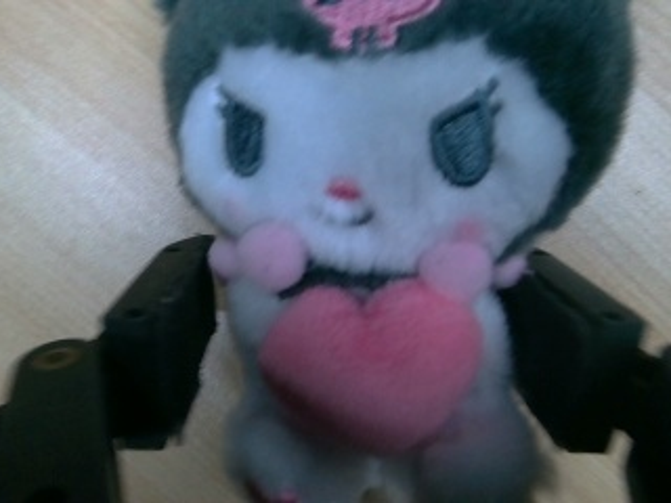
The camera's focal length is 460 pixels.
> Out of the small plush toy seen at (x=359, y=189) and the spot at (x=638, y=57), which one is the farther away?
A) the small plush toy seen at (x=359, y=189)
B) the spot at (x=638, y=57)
B) the spot at (x=638, y=57)
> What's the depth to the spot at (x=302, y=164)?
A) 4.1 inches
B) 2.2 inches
B) 2.2 inches
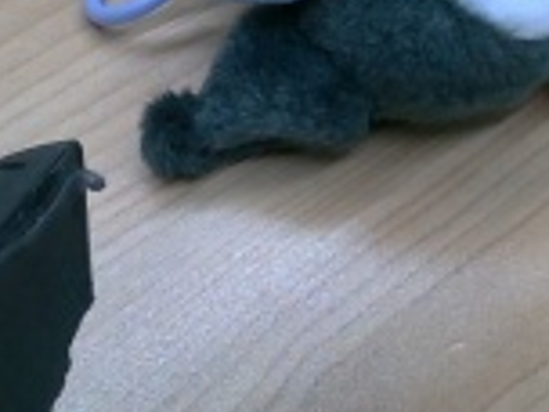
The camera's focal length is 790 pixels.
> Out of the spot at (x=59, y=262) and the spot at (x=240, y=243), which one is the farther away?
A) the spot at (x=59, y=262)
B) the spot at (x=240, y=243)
B) the spot at (x=240, y=243)
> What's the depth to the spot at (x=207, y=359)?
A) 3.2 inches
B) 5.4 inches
B) 5.4 inches
